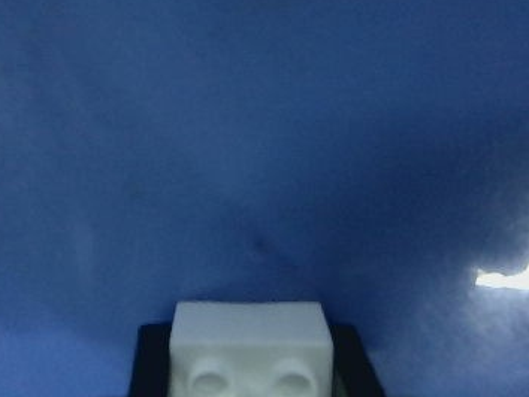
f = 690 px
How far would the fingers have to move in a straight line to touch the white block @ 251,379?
The gap is 3 cm.
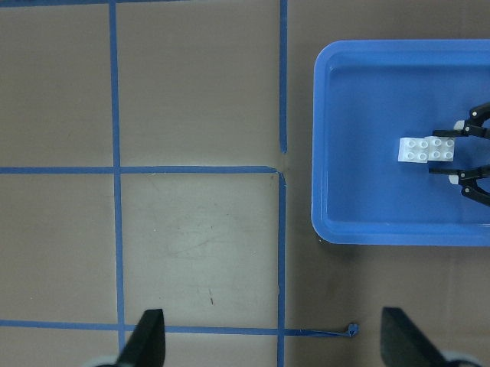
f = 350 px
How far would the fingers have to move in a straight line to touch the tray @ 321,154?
The gap is 34 cm.
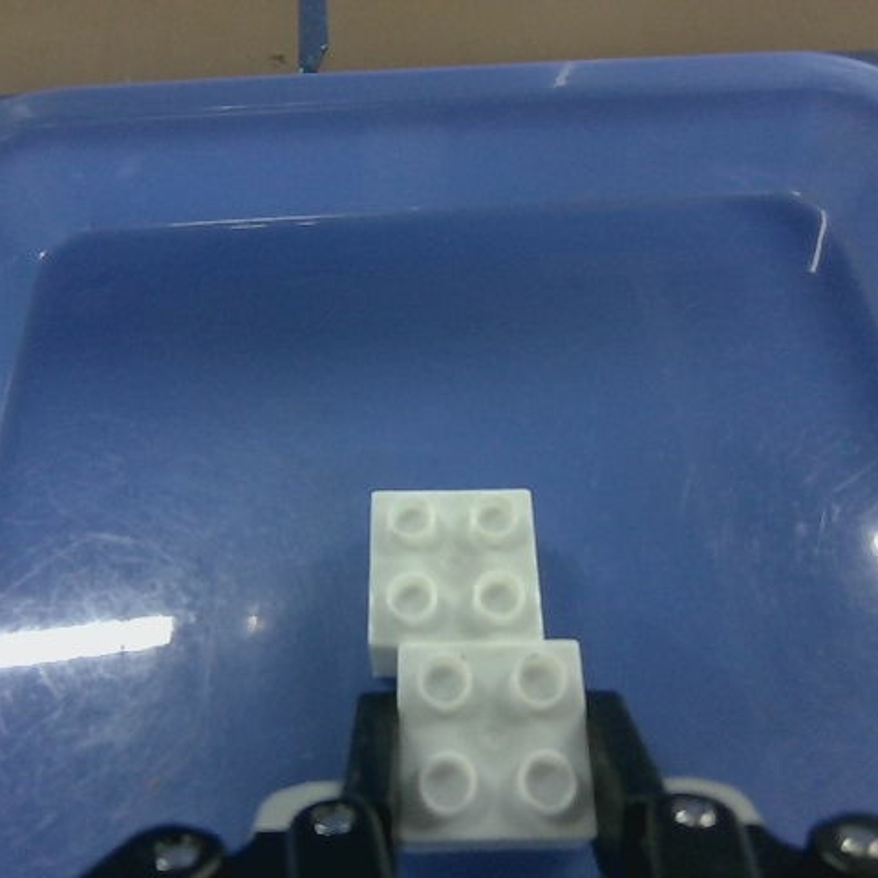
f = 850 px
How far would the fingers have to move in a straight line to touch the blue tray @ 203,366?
The gap is 11 cm.
